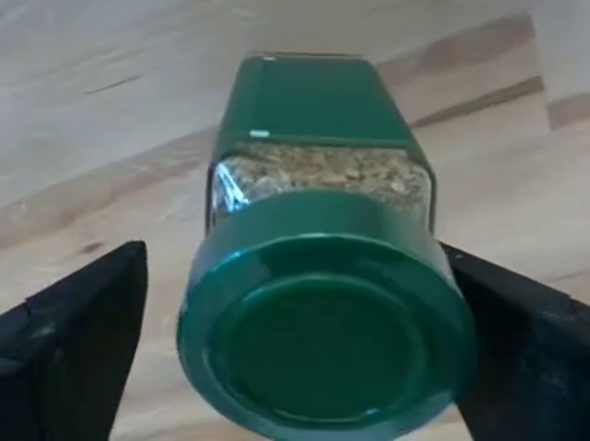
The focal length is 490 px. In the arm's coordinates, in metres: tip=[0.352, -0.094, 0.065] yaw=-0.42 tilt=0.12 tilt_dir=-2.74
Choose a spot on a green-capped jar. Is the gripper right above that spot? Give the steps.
Green-capped jar: pixel (326, 345)
Going straight down, the gripper lands at: (272, 258)
Error right in the picture ≈ 0.009 m
Error up in the picture ≈ 0.010 m (measured in the arm's xy plane; from this camera angle, the point appears below the landing spot)
Picture right, in the arm's axes = (cos(yaw), sin(yaw)) = (cos(-0.42), sin(-0.42)) = (0.913, -0.408)
Picture up, in the arm's axes = (-sin(yaw), cos(yaw)) = (0.408, 0.913)
Move = error right · picture right + error up · picture up = 0.009 · (0.913, -0.408) + 0.010 · (0.408, 0.913) = (0.012, 0.005) m
New position = tip + move = (0.352, -0.094) + (0.012, 0.005) = (0.364, -0.089) m
Length of the move = √(0.012² + 0.005²) = 0.013 m
Lined up (within 0.02 m)? 0.013 < 0.02, so yes
